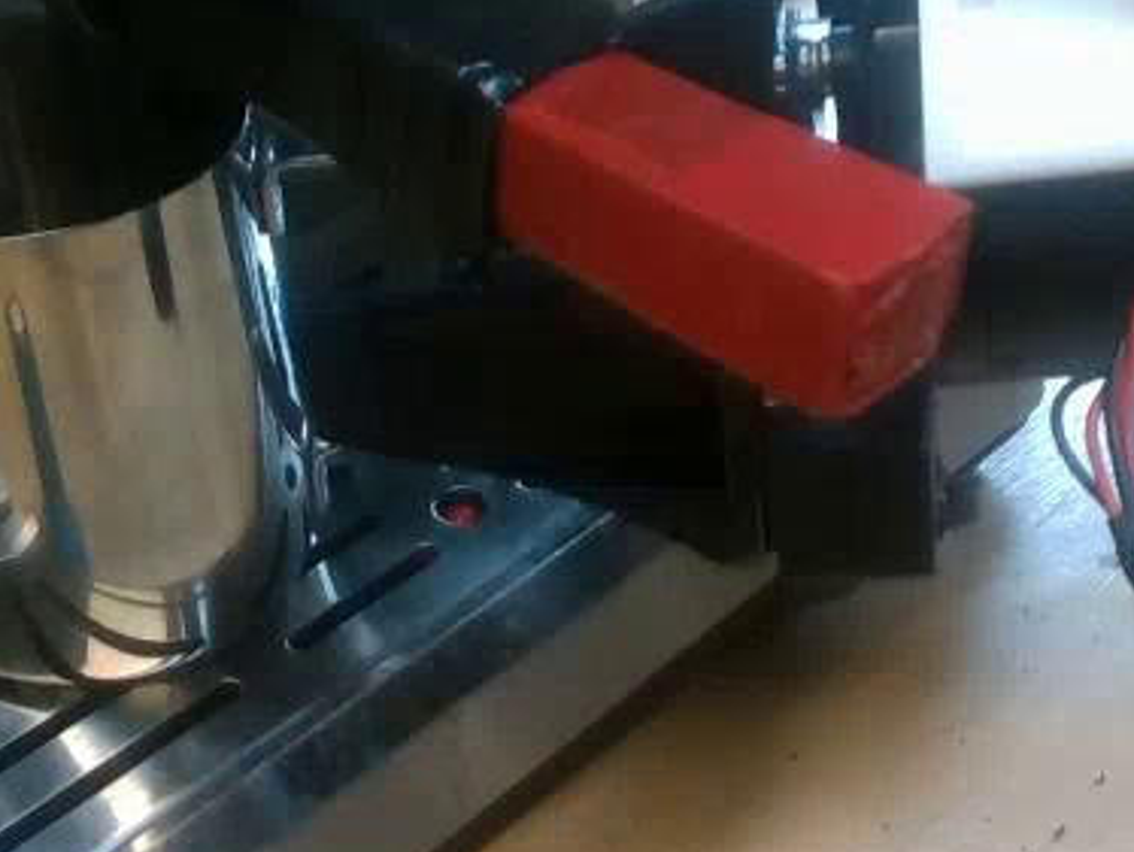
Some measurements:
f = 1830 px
**Would the shiny metal mug have to shift right in the image to move horizontally toward the red block at (789, 256)? Format: JSON**
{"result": "yes"}

**In a pixel editor, which arrow, left or right, would you hold to drag a marker placed on the shiny metal mug over to the red block at (789, 256)? Format: JSON**
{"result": "right"}

**Placing ten identical items end to end, which would make the shorter row: ten of the red block at (789, 256) or the shiny metal mug? Format: JSON**
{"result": "the red block"}

**Is it false that the red block at (789, 256) is smaller than the shiny metal mug in real life? Format: JSON**
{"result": "no"}

**If the two objects were actually the same size, which would look bigger in the image, the red block at (789, 256) or the shiny metal mug? Format: JSON**
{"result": "the red block"}

